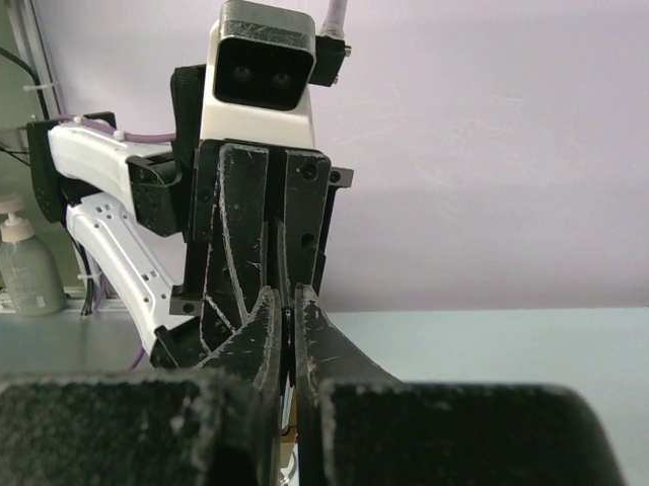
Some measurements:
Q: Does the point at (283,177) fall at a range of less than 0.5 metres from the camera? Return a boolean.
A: true
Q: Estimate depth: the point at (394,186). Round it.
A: 0.73 metres
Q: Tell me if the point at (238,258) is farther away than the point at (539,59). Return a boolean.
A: false
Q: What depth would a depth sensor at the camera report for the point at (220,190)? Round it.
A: 0.19 metres
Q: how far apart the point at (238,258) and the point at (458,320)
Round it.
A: 0.61 metres
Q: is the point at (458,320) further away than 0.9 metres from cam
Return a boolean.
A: false
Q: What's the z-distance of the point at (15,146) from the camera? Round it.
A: 0.62 metres
